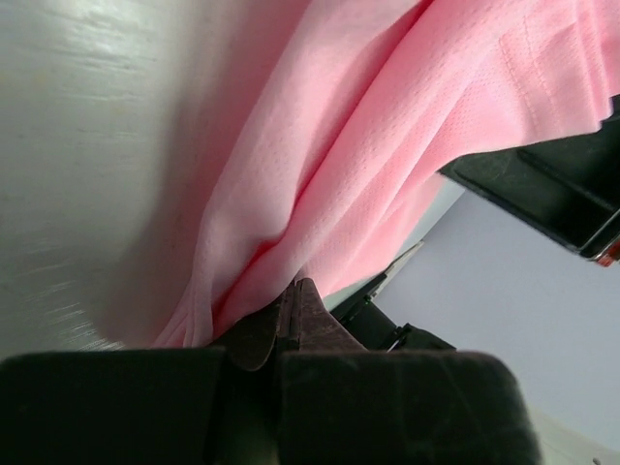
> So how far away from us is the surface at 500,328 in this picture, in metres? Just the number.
0.704
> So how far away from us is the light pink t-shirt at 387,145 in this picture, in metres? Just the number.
0.119
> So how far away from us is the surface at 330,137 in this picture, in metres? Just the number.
0.115
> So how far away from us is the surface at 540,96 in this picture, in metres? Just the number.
0.150
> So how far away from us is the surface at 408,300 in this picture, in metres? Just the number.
0.786
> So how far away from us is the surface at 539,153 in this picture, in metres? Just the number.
0.166
